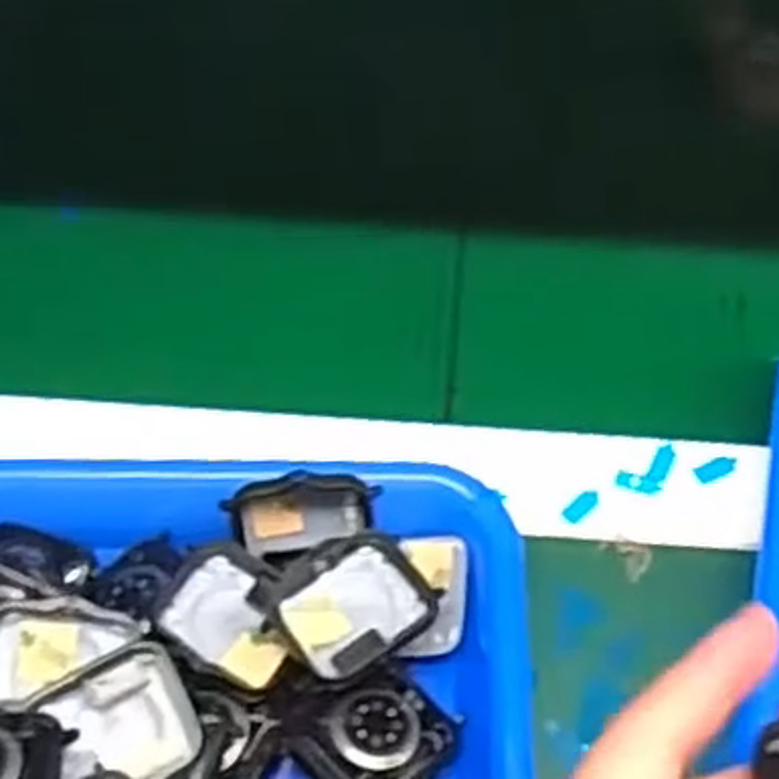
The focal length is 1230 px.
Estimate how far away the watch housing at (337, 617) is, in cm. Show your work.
Opposite edges: (287, 648), (413, 564)
True size ~ 4.5 cm
Apparent size = sqrt((413 - 287)**2 + (648 - 564)**2) = 151 px
Depth = focal length * true size / apparent size = 1230 * 4.5 / 151 = 36.7 cm
